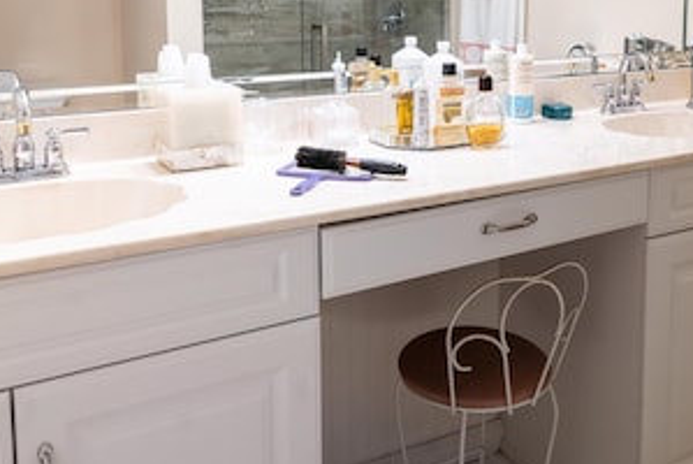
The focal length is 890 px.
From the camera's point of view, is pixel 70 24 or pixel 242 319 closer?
pixel 242 319

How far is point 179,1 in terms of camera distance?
5.80 ft

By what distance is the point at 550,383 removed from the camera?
73.5 inches

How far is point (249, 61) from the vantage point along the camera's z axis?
1.87 meters

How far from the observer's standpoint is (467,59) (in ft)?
7.13

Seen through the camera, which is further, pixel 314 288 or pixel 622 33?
pixel 622 33

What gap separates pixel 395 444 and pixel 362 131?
774 millimetres

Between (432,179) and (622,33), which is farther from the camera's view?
(622,33)

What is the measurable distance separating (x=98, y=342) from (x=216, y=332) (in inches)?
6.4

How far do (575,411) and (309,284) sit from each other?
0.92 meters

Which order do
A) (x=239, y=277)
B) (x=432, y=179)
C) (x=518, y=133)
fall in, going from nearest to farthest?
(x=239, y=277) → (x=432, y=179) → (x=518, y=133)

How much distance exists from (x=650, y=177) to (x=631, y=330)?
0.33 meters

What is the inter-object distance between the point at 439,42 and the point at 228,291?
1.06 m

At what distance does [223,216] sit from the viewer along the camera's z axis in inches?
52.5

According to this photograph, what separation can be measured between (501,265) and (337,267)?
91 centimetres

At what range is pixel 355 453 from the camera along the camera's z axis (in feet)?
7.09

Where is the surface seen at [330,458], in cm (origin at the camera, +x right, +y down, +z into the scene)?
(-3, 52, 213)

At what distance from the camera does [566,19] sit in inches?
90.4

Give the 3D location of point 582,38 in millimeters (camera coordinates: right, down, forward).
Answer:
(640, -523, 2315)

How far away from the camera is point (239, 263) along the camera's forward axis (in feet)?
4.32

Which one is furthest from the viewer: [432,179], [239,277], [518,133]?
[518,133]

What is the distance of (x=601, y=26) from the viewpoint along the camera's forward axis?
2337 millimetres

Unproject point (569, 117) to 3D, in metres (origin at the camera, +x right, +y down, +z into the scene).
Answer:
(0.56, -0.29, 2.17)
